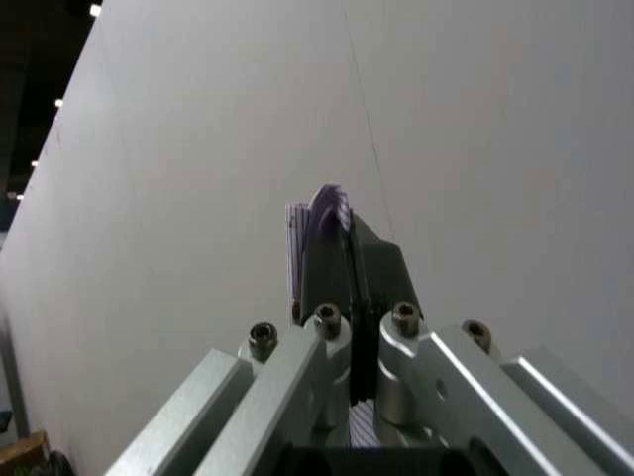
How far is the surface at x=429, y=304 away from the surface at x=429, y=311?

10mm

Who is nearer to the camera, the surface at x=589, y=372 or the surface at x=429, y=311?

The surface at x=589, y=372

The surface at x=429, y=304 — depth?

590mm

